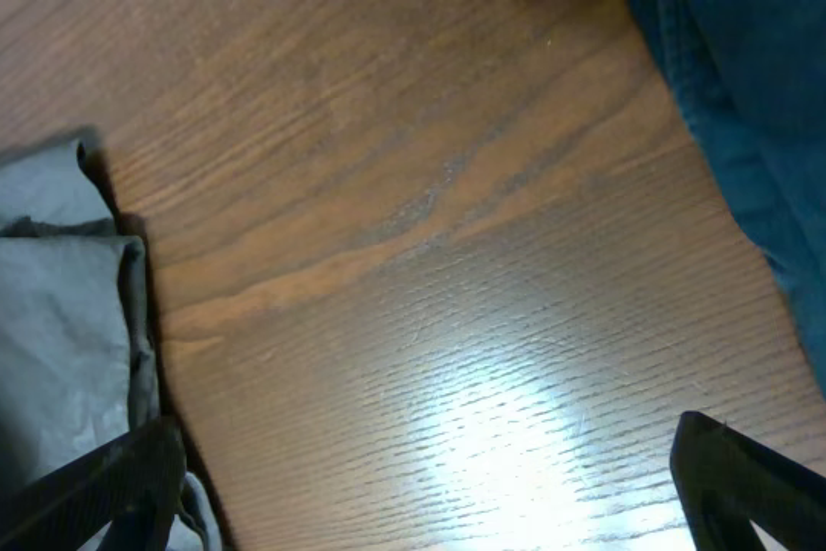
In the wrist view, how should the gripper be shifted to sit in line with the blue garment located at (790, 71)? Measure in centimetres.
Needs 12.5 cm to the right and 6.4 cm up to point at the blue garment located at (790, 71).
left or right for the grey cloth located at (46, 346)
I'm going with left.
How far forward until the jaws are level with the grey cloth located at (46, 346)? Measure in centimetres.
18.9 cm ahead.
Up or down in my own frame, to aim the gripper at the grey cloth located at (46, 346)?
In the gripper frame, the vertical direction toward the grey cloth located at (46, 346) is down.
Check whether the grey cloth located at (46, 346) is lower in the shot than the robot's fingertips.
No.
